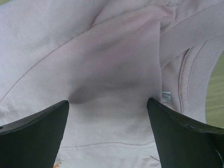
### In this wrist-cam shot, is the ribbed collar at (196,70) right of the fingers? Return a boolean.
true

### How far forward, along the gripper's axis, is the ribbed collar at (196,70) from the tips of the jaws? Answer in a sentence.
The remaining forward travel before the fingers are even with the ribbed collar at (196,70) is 1.2 centimetres.

